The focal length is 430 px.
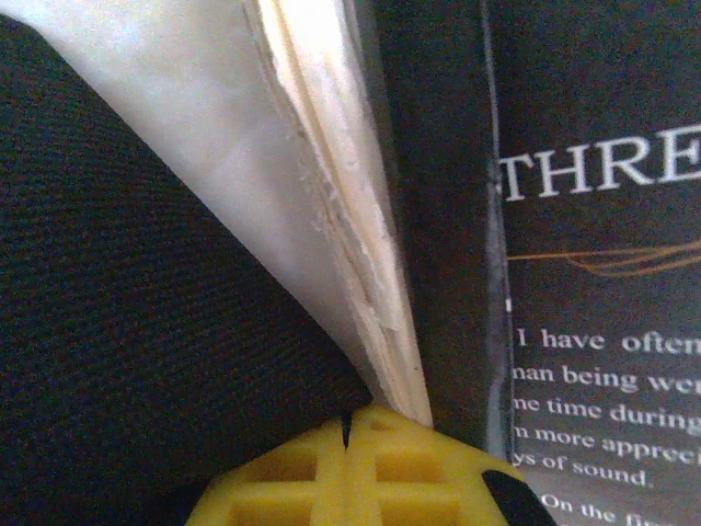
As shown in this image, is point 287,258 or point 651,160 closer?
point 651,160

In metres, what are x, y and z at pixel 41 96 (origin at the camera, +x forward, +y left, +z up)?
(0.069, 0.049, 0.027)

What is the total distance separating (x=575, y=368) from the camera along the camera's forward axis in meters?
0.068

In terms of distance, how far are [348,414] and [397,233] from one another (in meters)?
0.036

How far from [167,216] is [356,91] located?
36 millimetres

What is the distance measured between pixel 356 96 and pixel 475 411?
0.055 m

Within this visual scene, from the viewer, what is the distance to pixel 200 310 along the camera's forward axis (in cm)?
6.4

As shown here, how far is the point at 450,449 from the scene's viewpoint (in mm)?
70

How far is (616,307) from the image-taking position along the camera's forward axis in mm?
63

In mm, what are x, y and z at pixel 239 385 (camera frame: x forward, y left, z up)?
(63, 15, -17)

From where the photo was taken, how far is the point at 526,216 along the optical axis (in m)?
0.063

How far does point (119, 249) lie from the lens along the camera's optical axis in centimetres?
6.2

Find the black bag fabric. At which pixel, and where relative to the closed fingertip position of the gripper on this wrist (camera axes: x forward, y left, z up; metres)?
[133, 329], offset (-0.036, 0.029, 0.026)

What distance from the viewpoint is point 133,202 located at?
0.223ft

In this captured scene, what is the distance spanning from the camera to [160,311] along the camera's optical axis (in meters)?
0.061

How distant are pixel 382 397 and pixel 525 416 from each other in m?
0.026

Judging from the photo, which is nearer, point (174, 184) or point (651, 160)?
point (651, 160)
